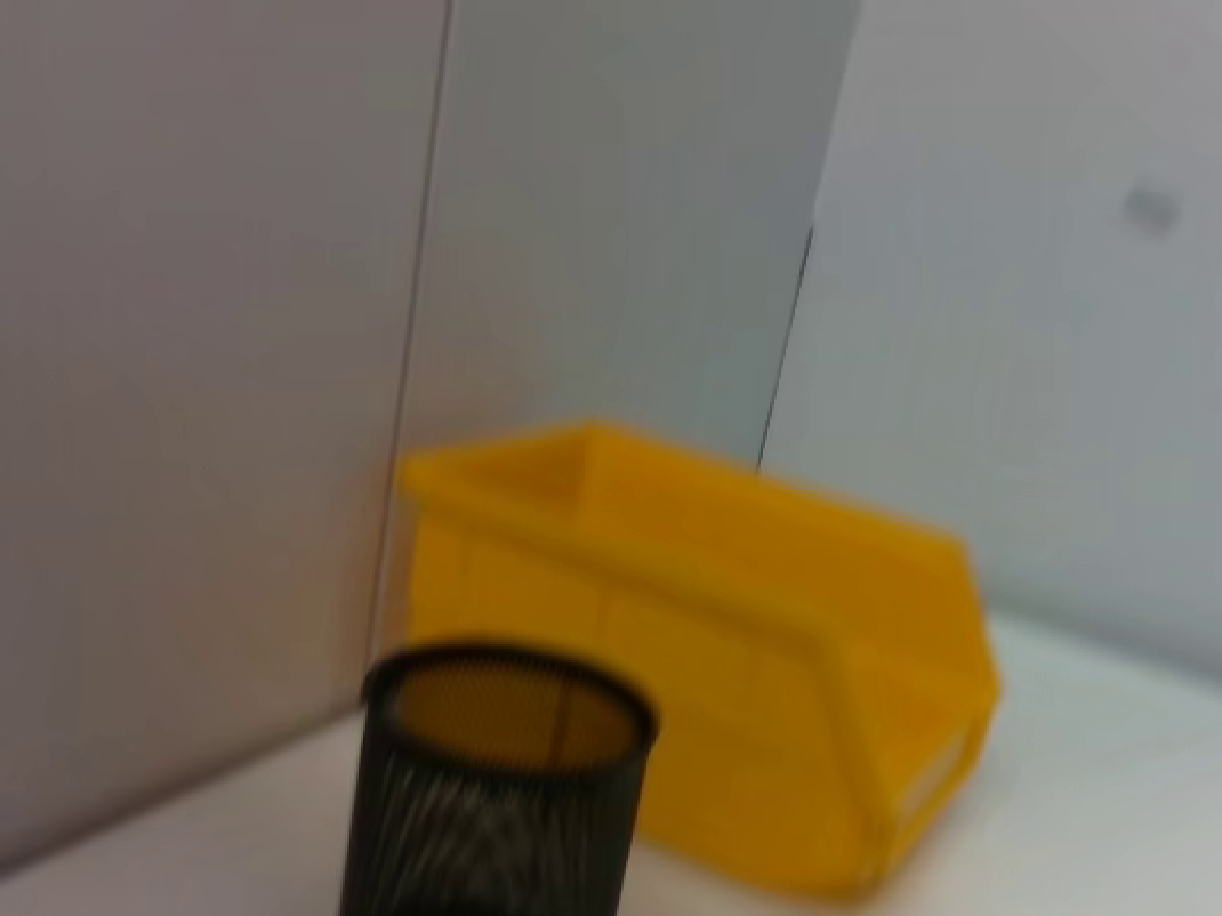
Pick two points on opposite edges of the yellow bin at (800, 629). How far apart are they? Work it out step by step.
Physical size ~ 24.1 cm
Edge pixels: (413, 567), (978, 750)
Size in pixels = sqrt((978 - 413)**2 + (750 - 567)**2) = 594 px
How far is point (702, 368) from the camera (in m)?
0.806
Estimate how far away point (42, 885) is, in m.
0.442
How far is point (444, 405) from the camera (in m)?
0.583
